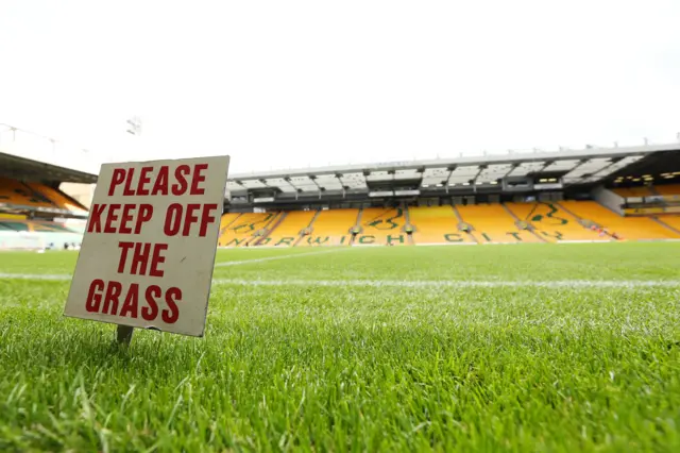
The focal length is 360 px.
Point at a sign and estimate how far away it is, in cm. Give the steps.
Position in the image: (151, 246)
Edge pixels: (117, 322), (187, 158)
Size in pixels = √((187 - 117)² + (322 - 158)²) = 178 px
Real size ≈ 38.0 cm
Depth = focal length × real size / size in pixels = 360 × 38.0 / 178 = 76.9 cm
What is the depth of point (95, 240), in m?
0.808
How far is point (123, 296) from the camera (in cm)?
77.0
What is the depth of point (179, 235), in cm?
76.6
